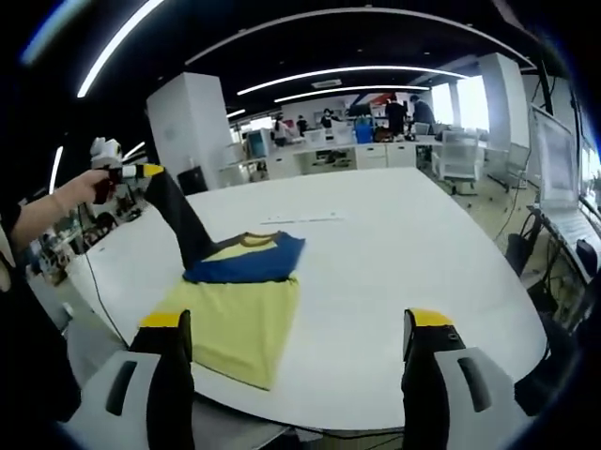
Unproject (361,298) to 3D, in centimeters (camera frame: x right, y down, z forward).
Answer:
(12.1, 13.7, 34.1)

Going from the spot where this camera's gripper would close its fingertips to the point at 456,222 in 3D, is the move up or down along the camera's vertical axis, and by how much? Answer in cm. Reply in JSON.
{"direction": "up", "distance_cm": 6.4}

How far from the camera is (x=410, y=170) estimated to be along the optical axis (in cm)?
96.8

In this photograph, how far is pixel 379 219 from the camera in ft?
1.90

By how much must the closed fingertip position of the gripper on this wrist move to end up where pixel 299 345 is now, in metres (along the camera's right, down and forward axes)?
(-0.007, 0.139, 0.153)

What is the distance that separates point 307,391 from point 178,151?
3510 millimetres

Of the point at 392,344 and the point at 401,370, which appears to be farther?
the point at 392,344

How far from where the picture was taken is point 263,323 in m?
0.33

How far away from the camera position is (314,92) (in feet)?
18.97

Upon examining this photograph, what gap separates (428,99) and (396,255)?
8099 millimetres

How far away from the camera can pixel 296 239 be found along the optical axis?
1.853ft

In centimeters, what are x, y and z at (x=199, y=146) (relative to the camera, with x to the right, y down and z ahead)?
(-148.7, -121.4, 263.2)

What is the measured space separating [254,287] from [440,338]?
400 mm

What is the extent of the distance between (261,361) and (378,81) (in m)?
7.83

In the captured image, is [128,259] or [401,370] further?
[128,259]

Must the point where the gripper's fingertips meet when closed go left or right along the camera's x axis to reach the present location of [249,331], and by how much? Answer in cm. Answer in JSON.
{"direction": "left", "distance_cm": 9.6}

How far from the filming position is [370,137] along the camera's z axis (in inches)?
87.30

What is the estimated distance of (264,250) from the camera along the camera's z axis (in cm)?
54.4

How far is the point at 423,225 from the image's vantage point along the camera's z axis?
0.49 meters

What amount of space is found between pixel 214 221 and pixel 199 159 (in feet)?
8.04

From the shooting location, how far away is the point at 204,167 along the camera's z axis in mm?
2812

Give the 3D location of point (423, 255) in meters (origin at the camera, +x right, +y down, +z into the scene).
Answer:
(0.295, 0.070, 0.393)

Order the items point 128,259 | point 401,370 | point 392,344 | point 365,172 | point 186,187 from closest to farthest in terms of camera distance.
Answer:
point 401,370, point 392,344, point 128,259, point 365,172, point 186,187

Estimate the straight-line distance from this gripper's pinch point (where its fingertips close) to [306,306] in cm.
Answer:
24.7

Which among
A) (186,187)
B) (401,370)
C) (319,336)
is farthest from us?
(186,187)

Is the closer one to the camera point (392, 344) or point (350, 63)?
point (392, 344)

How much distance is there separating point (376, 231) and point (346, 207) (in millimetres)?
192
